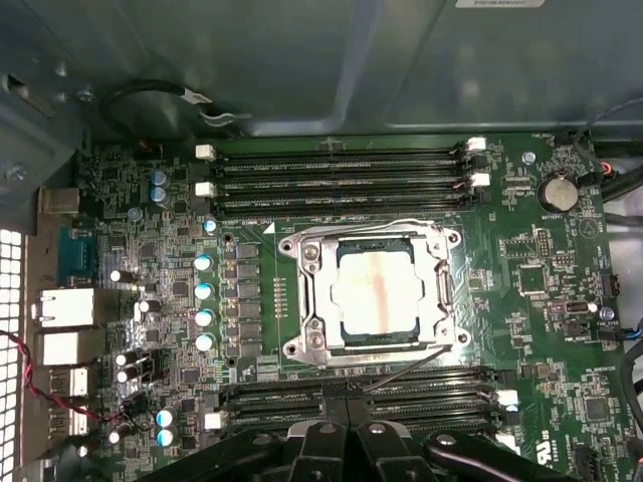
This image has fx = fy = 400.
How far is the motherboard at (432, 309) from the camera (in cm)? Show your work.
Physical span ≈ 28.1 cm
Edge pixels: (113, 315), (615, 306)
Span in the image = sqrt((615 - 113)^2 + (315 - 306)^2) = 502 px
Distance from the camera = focal length * physical span / span in the image = 400 * 28.1 / 502 = 22.4 cm
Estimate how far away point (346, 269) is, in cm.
21.2
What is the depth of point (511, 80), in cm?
18.3
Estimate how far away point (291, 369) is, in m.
0.21
